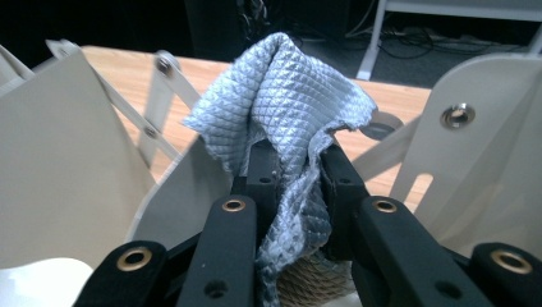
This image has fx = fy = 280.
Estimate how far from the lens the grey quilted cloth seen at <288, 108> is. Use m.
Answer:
0.095
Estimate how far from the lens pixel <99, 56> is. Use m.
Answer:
0.468
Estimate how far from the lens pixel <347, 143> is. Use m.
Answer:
0.293
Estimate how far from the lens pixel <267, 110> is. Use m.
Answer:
0.095
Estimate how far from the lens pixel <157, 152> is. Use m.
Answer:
0.303
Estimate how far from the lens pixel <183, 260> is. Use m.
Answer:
0.070
